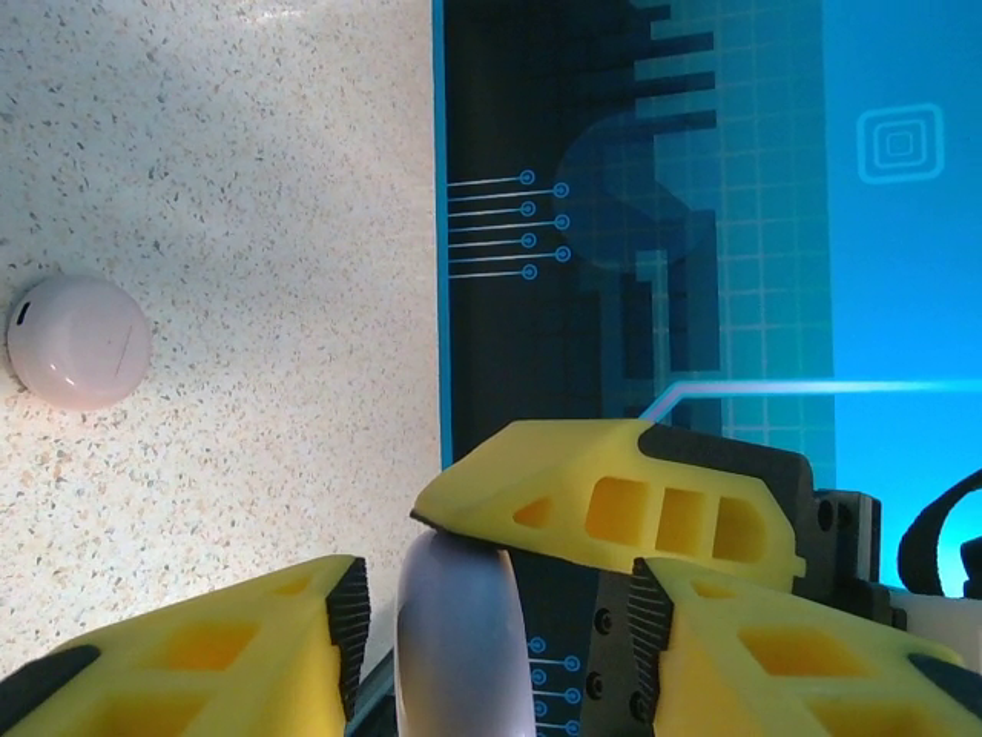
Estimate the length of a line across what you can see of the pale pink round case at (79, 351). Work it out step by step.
Physical span ~ 4.8 cm
Opposite edges: (79, 277), (79, 410)
Apparent span = 410 - 277 = 133 px
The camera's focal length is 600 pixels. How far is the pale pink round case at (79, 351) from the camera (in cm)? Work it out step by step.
Depth = focal length * physical span / apparent span = 600 * 4.8 / 133 = 21.7 cm
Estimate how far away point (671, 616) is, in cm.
7.5
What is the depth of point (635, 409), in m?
0.659
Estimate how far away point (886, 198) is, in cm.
60.0
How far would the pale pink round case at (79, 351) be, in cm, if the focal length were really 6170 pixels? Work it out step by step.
Depth = focal length * physical span / apparent span = 6170 * 4.8 / 133 = 222.7 cm
